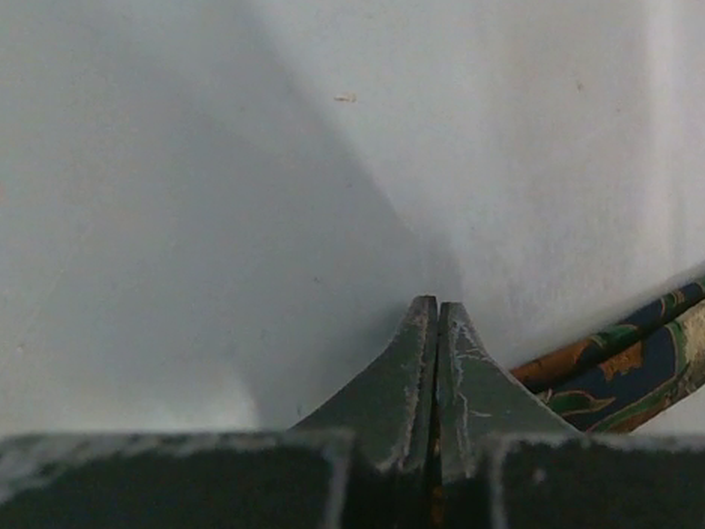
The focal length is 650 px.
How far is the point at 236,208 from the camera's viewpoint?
0.390 feet

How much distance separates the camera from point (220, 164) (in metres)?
0.114

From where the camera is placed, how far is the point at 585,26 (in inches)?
6.07

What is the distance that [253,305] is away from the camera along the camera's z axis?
127 mm

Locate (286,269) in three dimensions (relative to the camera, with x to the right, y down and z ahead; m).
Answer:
(-0.012, 0.001, 0.129)

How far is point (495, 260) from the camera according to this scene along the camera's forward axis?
162mm

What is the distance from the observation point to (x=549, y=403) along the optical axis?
0.178 m

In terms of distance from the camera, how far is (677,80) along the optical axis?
0.184 meters

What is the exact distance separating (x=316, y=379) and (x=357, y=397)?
0.180ft

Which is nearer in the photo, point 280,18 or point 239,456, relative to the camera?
point 239,456

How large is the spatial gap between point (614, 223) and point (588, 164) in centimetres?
2.6

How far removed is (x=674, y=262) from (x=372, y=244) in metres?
0.135

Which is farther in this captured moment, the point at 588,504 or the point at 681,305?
the point at 681,305

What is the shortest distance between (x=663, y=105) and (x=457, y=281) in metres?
0.091

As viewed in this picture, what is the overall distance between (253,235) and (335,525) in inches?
3.63

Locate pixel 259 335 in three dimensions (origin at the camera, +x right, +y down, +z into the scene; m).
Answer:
(-0.018, 0.014, 0.130)

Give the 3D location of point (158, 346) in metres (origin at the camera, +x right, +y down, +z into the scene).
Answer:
(-0.033, 0.014, 0.119)

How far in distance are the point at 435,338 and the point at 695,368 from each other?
0.515ft

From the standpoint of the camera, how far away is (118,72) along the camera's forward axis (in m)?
0.101

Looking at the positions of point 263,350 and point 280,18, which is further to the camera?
point 263,350

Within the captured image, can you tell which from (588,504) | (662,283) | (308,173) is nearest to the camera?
(588,504)

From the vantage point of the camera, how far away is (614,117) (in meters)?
0.172

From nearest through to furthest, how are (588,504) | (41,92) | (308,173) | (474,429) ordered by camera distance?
(588,504)
(474,429)
(41,92)
(308,173)
